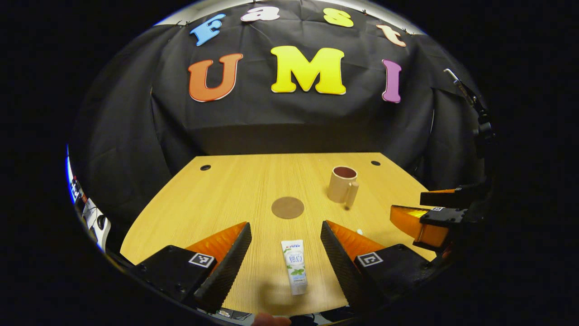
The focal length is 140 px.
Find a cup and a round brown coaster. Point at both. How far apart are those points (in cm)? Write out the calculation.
Cup: at (343, 184), depth ≈ 35.9 cm
Round brown coaster: at (287, 207), depth ≈ 37.6 cm
Difference in the image plane ≈ 16.3 cm
Depth difference = 37.6 - 35.9 = 1.7 cm
Straight-line distance = √(difference in the image plane² + depth difference²) = √(16.3² + 1.7²) = 16.4 cm
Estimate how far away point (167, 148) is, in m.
0.603
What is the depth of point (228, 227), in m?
0.303
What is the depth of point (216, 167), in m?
0.567
